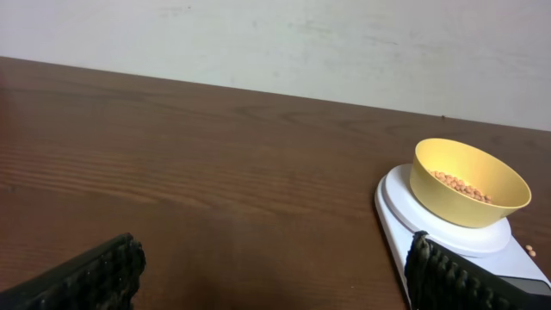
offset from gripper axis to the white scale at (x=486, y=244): right: 21.6 centimeters / down: 13.7 centimeters
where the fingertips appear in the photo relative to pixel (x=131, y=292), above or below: above
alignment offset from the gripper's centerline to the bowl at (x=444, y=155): right: 21.4 centimeters / down: 8.5 centimeters
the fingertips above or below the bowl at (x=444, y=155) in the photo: below
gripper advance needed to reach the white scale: 14.6 centimeters
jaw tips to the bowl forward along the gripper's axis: 25.1 centimeters
